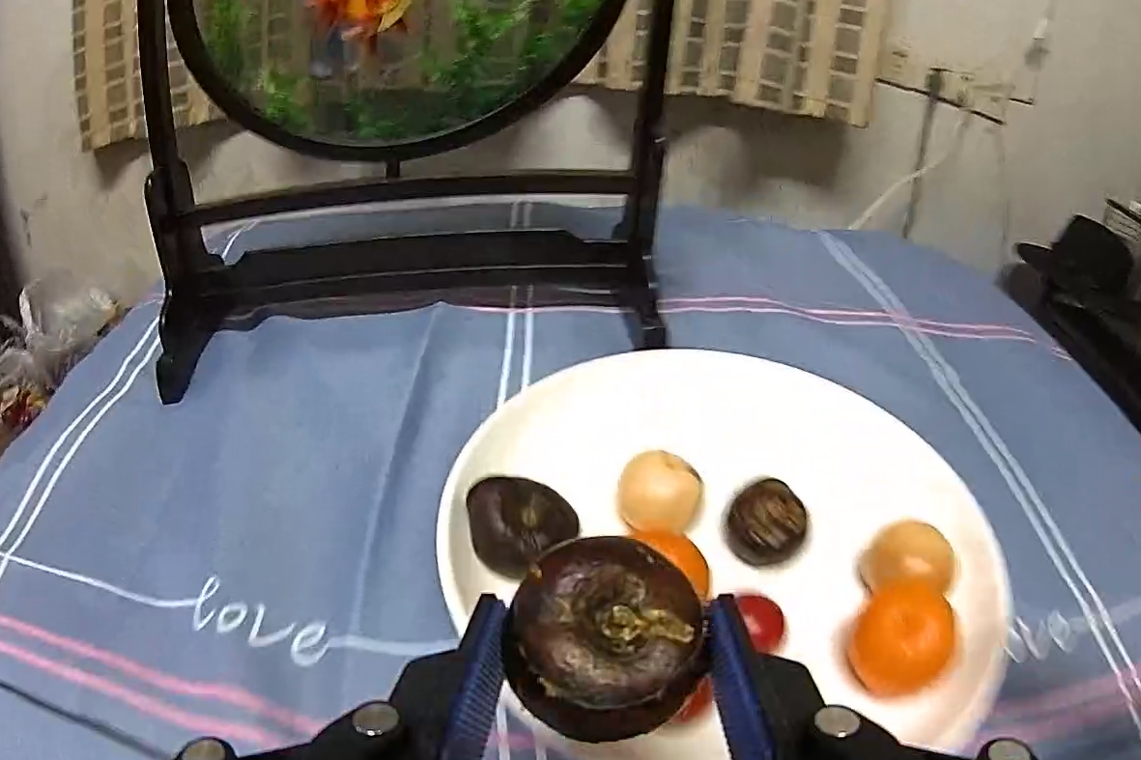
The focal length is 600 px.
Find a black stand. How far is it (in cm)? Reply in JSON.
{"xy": [209, 295], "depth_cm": 36.6}
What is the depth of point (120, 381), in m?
0.32
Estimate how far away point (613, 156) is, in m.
0.95
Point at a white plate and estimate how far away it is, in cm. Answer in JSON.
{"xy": [740, 416], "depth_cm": 32.6}
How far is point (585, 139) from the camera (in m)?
0.93
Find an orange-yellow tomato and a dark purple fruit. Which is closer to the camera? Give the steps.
Orange-yellow tomato: pixel (901, 647), depth ≈ 19.4 cm
Dark purple fruit: pixel (606, 630), depth ≈ 10.6 cm
Depths: 10.6 < 19.4
Closer to the camera: dark purple fruit
